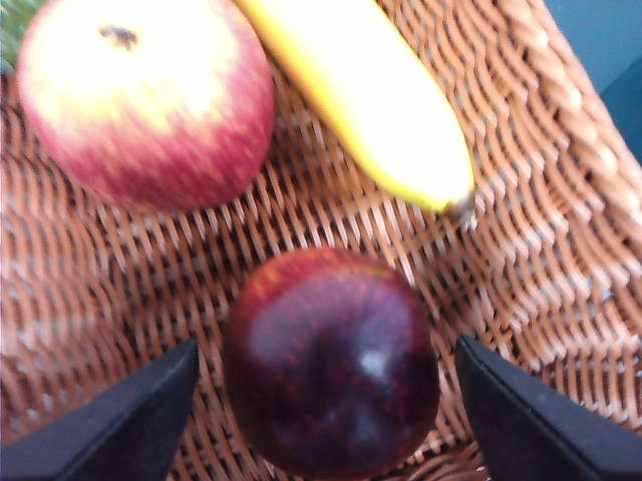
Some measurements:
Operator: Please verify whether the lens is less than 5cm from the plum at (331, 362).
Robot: No
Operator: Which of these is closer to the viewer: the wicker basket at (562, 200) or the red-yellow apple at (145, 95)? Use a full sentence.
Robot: Between the wicker basket at (562, 200) and the red-yellow apple at (145, 95), the one closer to the camera is the red-yellow apple.
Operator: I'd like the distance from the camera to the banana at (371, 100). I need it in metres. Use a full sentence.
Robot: The camera is separated from the banana at (371, 100) by 0.143m.
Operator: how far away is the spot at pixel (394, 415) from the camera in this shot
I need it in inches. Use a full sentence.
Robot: In this image, the depth of the spot at pixel (394, 415) is roughly 4.3in.
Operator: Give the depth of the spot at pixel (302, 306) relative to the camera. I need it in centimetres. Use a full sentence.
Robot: Measured from the camera, the spot at pixel (302, 306) is 11.0cm away.
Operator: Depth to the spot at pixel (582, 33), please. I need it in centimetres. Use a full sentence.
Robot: The distance from the camera to the spot at pixel (582, 33) is 20.6cm.
